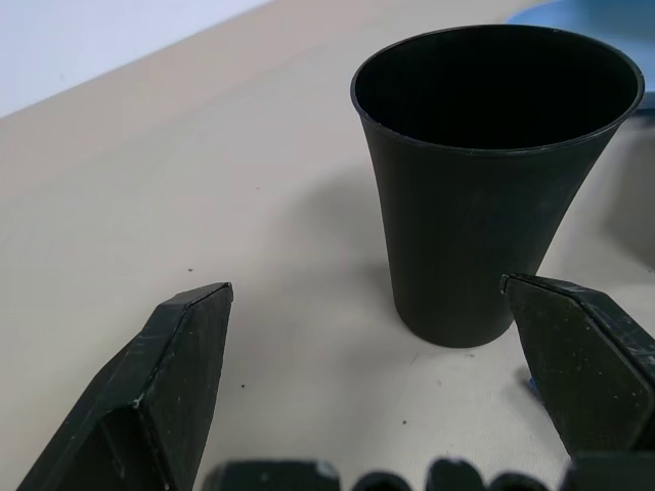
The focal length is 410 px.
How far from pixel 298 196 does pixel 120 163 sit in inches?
5.77

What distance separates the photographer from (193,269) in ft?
0.691

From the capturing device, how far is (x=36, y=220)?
0.258 meters

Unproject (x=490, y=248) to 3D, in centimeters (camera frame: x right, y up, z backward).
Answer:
(4.8, 0.0, -11.9)

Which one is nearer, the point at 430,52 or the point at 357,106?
the point at 357,106

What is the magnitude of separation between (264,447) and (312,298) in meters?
0.067

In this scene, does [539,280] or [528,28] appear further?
[528,28]

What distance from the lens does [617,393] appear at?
0.212 ft

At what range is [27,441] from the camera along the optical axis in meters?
0.160

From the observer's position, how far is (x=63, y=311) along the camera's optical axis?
7.98 inches

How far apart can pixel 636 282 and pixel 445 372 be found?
9.8 cm

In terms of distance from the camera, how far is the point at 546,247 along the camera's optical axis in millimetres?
129

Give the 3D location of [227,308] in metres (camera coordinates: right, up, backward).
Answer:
(-0.025, -0.015, -0.102)

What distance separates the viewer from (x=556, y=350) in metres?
0.081

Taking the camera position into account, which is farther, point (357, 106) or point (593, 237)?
point (593, 237)

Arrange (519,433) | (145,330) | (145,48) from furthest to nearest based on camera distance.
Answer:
(145,48)
(519,433)
(145,330)

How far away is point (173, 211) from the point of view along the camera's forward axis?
0.806 feet

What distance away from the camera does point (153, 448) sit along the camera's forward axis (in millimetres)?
61

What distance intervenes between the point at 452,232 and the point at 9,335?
0.214 metres

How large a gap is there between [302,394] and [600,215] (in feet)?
0.567

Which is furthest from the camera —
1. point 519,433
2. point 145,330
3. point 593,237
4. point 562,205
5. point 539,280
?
point 593,237

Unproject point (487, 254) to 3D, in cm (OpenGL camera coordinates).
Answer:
(4.8, -0.2, -12.1)

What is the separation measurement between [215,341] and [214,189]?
0.182m
